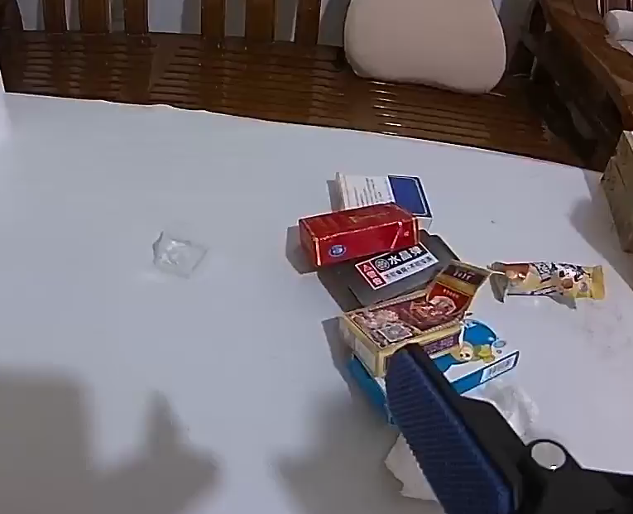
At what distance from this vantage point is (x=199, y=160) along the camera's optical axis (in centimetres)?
50.0

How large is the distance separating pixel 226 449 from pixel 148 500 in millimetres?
59

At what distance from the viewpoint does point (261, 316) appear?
1.250 ft

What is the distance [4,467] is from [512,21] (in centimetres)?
157.0

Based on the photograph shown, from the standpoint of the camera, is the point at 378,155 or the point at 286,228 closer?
the point at 286,228

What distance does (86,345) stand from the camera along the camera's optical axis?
33.3 centimetres

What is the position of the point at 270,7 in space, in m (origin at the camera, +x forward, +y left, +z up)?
(1.191, 0.094, 0.637)

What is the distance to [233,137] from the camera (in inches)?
21.14

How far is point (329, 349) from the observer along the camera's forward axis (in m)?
0.371

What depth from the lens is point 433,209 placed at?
0.502 metres

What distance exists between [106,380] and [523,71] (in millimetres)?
1438

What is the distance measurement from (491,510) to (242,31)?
136.5cm

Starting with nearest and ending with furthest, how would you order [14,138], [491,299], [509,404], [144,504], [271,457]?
[144,504] → [271,457] → [509,404] → [491,299] → [14,138]

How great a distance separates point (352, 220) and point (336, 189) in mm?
98

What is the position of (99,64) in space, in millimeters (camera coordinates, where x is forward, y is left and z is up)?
(1103, 521, 478)

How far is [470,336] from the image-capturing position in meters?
0.359

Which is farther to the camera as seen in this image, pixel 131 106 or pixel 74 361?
pixel 131 106

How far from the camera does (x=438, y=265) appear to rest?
41.0 cm

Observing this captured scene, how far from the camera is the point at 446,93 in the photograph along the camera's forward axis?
119.2 cm

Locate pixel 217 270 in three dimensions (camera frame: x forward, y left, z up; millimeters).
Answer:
(406, 80, -11)

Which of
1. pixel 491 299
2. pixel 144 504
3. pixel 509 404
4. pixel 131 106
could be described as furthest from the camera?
pixel 131 106

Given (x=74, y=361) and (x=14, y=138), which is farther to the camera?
(x=14, y=138)

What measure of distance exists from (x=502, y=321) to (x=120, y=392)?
0.307 m
